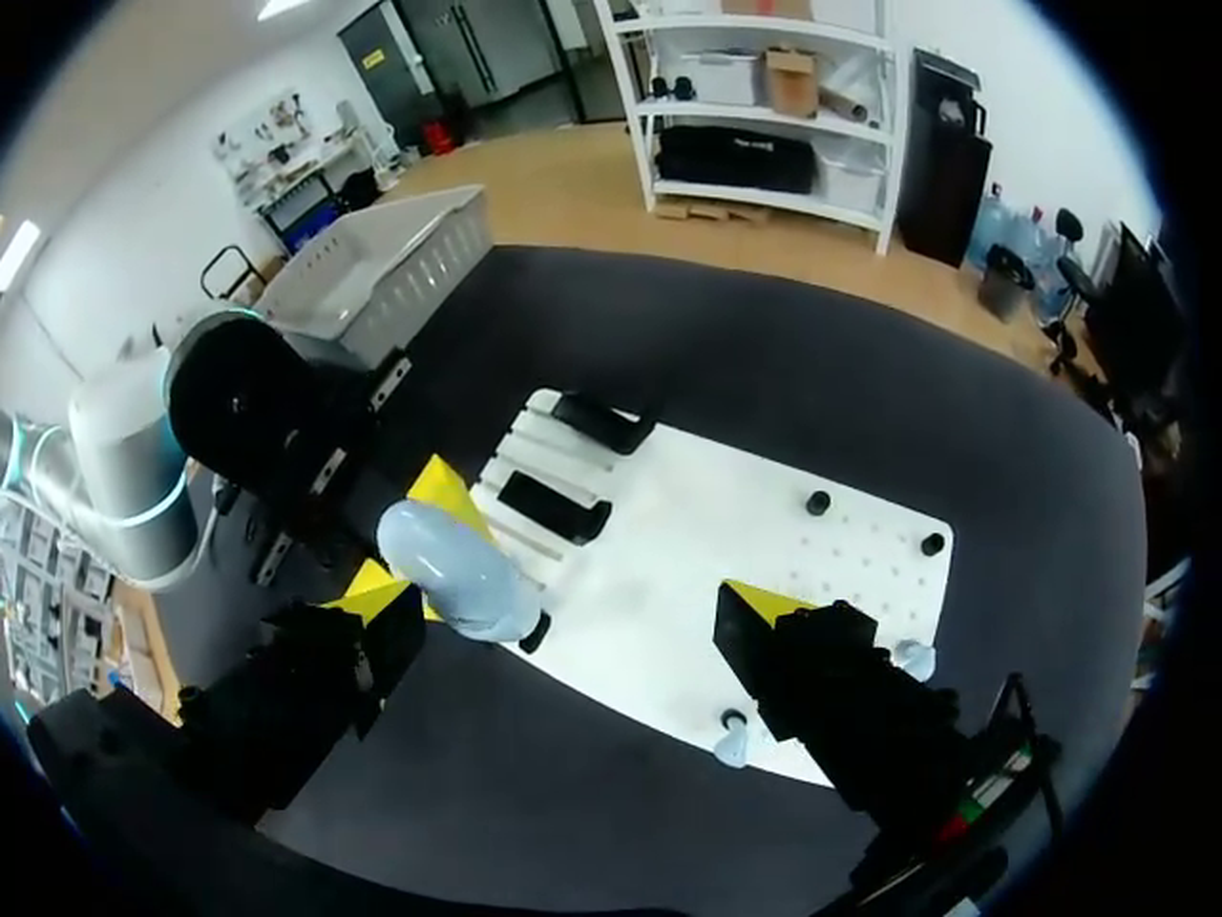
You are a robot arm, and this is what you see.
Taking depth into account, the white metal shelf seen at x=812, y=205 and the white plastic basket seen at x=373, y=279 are 180.2 cm apart.
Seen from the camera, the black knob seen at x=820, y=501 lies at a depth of 18.9 cm.
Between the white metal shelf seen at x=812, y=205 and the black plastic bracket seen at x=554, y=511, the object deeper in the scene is the white metal shelf.
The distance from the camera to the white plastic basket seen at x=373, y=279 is 30.6 cm.
